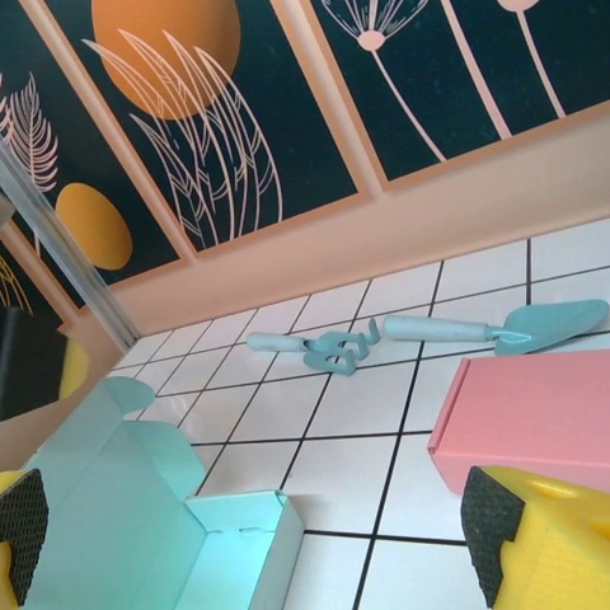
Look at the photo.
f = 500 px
Q: What sideways direction in this view does the paper box at column 130, row 545 need to be moved for it to be in line with the gripper?
A: right
Q: To bring the small pink box at column 562, row 416 over to the paper box at column 130, row 545, does the robot need to move it down or up in the image?
A: down
Q: Which side of the image would the small pink box at column 562, row 416 move toward on its way to the paper box at column 130, row 545, the left or the right?
A: left
Q: moving the gripper 10 centimeters forward: do the fingertips end up short of the paper box at column 130, row 545?
A: yes
